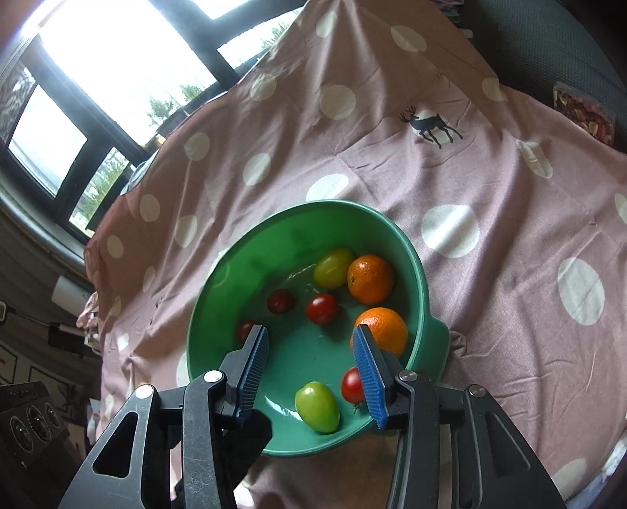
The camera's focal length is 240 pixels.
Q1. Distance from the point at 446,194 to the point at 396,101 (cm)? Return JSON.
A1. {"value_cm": 19.9}

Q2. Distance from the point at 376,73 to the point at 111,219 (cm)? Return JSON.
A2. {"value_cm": 72.0}

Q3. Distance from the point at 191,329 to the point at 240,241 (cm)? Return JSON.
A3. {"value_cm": 9.9}

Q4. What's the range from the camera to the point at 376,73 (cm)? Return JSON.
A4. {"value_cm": 29.2}

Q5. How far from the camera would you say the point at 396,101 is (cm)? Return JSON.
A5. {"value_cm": 30.3}

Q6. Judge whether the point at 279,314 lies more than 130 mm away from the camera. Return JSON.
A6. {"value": true}

